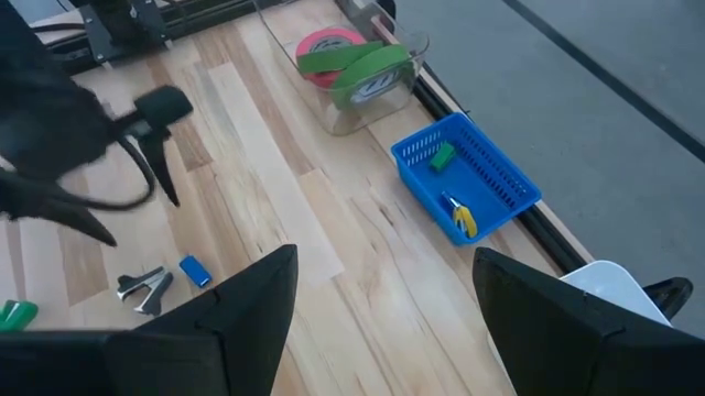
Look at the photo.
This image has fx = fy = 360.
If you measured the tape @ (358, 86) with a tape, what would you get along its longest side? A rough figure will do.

0.11 m

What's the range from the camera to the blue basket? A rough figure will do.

0.48 m

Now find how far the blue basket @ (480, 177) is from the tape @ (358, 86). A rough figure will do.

0.20 m

